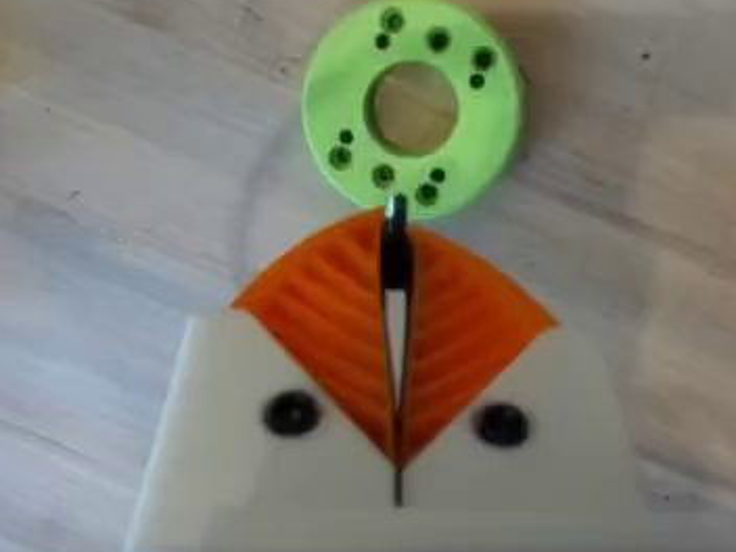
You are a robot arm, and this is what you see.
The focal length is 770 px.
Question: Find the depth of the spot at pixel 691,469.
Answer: 34.6 centimetres

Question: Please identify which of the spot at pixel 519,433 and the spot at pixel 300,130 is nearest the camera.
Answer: the spot at pixel 519,433

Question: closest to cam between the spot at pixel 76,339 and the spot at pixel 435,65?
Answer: the spot at pixel 435,65

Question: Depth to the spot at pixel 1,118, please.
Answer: 34.0 centimetres

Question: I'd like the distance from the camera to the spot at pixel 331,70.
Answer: 30.0 centimetres

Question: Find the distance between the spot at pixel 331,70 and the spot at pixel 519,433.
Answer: 21.3 centimetres

